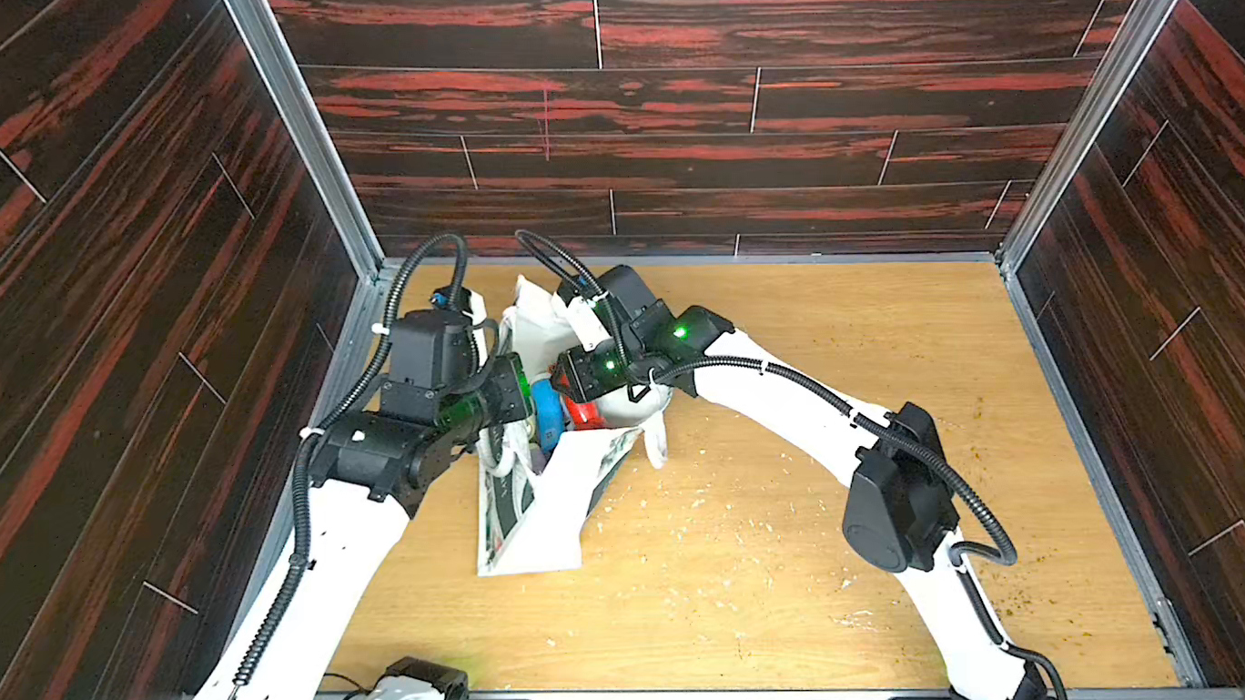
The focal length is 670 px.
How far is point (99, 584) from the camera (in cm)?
66.0
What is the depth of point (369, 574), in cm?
47.6
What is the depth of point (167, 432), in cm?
75.9
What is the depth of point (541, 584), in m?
0.867
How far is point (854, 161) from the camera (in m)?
1.068
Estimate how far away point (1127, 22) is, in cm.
90.3
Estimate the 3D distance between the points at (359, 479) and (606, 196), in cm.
73.6
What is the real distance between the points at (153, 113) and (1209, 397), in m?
1.263
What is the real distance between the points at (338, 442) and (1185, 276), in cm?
97.6
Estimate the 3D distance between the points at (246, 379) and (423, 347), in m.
0.515
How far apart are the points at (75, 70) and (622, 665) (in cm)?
84.6
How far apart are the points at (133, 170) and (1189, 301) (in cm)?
122.8
